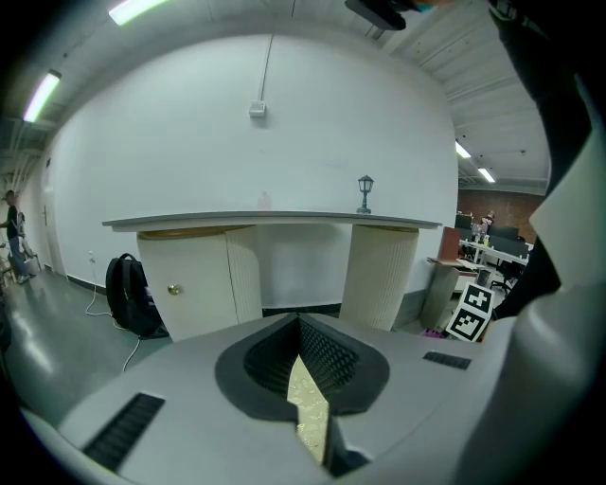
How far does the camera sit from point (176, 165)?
Somewhere near 62.2 centimetres.

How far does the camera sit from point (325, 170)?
Somewhere near 77.1 centimetres.

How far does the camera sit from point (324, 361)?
Somewhere near 7.2 centimetres.

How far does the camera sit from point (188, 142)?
Somewhere near 60.3 centimetres.

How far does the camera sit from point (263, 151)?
Somewhere near 69.6 centimetres.

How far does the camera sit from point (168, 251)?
Somewhere near 24.2 centimetres.

